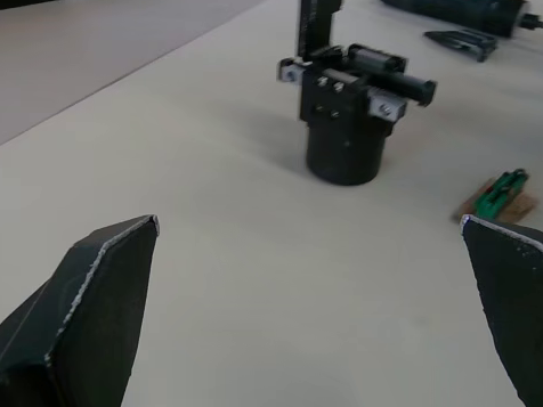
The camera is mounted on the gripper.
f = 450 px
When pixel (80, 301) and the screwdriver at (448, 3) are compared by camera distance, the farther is the screwdriver at (448, 3).
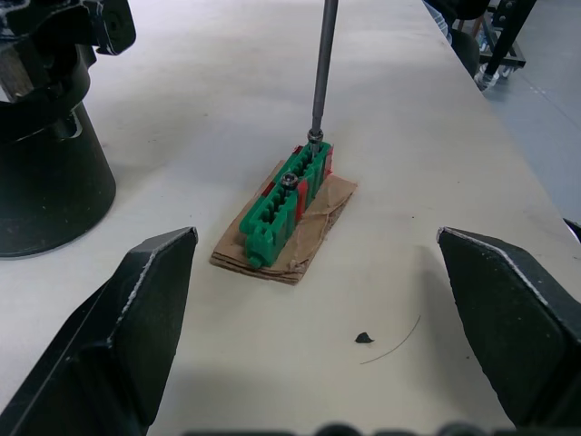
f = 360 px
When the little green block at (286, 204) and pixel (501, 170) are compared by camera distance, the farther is pixel (501, 170).
